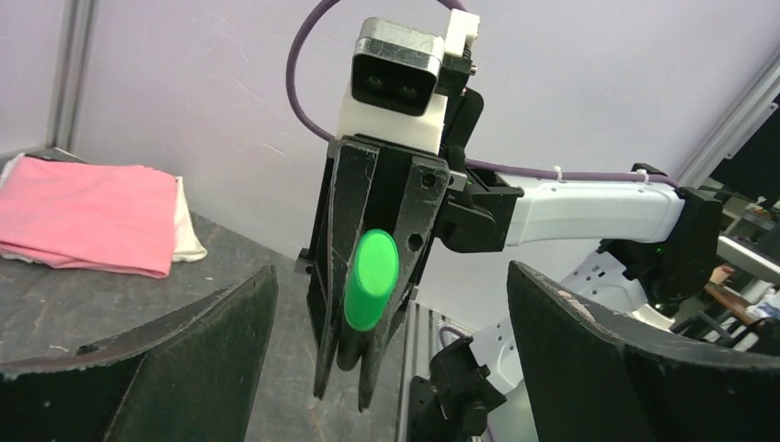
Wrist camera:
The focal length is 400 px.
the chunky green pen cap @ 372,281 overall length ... 4.1 cm
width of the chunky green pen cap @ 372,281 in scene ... 1.7 cm
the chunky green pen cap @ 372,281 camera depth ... 14.2 cm
